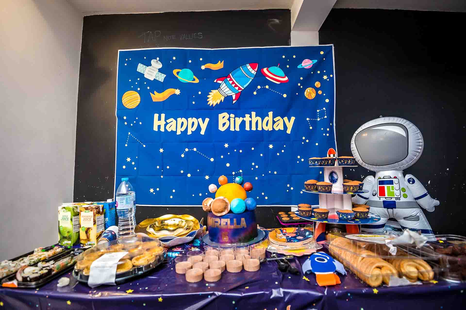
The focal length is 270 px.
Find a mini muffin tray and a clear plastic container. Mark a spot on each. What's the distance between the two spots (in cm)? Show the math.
Mini muffin tray: at (126, 273), depth ≈ 89.4 cm
Clear plastic container: at (382, 259), depth ≈ 88.7 cm
Gap in the image plane ≈ 84.8 cm
Depth gap = 89.4 - 88.7 = 0.7 cm
Distance = √(gap in the image plane² + depth gap²) = √(84.8² + 0.7²) = 84.8 cm
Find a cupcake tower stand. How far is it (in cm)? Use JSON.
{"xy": [336, 203], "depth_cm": 122.2}
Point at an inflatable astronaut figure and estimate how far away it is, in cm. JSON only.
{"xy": [389, 178], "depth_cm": 128.0}
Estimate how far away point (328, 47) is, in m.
1.59
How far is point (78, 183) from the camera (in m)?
1.62
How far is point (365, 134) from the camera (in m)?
1.31
